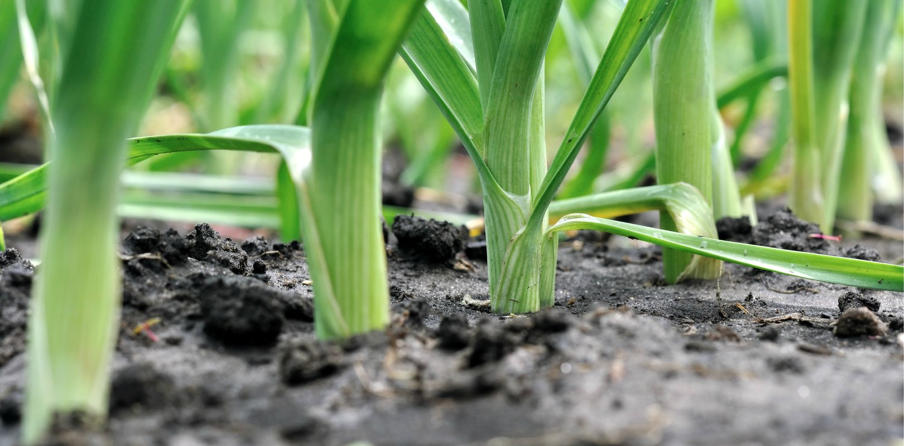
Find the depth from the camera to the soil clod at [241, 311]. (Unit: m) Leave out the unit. 0.394
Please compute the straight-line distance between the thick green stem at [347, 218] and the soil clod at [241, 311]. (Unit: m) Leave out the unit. 0.060
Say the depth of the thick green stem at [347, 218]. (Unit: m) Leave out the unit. 0.367
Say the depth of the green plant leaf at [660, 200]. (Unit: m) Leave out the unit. 0.495
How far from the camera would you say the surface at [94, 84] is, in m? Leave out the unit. 0.316
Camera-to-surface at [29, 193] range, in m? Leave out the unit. 0.472
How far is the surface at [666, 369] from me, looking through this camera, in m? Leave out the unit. 0.358
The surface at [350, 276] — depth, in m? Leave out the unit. 0.371
